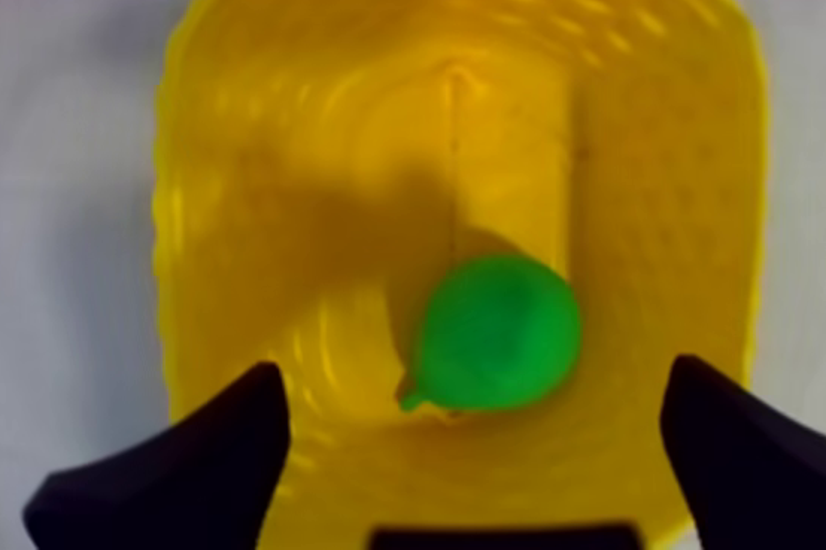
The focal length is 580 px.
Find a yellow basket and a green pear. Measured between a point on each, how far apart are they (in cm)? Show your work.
Yellow basket: pixel (237, 169), depth ≈ 20.0 cm
Green pear: pixel (492, 333), depth ≈ 26.7 cm
Difference across the image ≈ 11.7 cm
Depth difference = 26.7 − 20.0 = 6.7 cm
Distance = √(difference across the image² + depth difference²) = √(11.7² + 6.7²) = 13.5 cm
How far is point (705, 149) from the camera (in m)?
0.188
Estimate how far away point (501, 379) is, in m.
0.270
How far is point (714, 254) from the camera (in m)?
0.189
